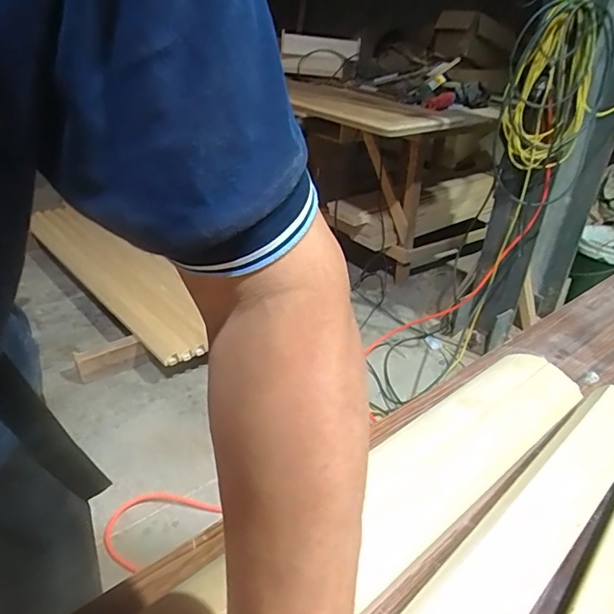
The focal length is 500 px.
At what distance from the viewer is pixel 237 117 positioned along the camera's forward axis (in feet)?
0.701

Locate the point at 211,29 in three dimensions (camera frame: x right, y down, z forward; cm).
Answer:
(-3.8, -10.9, 20.2)

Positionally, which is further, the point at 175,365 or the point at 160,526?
the point at 175,365

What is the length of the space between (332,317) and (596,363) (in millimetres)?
590

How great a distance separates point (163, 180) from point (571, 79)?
174.3cm

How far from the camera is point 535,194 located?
5.433ft

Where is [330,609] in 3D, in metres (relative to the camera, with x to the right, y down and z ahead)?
(0.011, 0.140, 0.227)

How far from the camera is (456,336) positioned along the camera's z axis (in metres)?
2.199

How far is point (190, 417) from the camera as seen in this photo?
1727mm

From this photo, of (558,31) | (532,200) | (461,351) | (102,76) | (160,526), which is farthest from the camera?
(461,351)

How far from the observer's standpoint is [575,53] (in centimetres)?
152.1

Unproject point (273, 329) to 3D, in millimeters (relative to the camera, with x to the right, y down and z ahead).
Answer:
(-16, 11, 245)

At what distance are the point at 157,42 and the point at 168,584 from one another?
377 millimetres

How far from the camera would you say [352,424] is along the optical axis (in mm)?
247

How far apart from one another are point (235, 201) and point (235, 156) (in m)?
0.019

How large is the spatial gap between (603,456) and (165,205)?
616 millimetres

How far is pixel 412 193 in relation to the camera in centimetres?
240.7

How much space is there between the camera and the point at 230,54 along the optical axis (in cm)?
20.9

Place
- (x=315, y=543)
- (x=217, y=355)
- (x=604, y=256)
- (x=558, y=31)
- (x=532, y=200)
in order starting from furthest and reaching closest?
(x=604, y=256) > (x=532, y=200) > (x=558, y=31) > (x=217, y=355) > (x=315, y=543)

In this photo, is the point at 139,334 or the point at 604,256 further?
the point at 604,256

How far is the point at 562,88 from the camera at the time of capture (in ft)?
5.203

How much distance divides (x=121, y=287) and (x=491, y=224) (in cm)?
154.1

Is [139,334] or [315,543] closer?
[315,543]
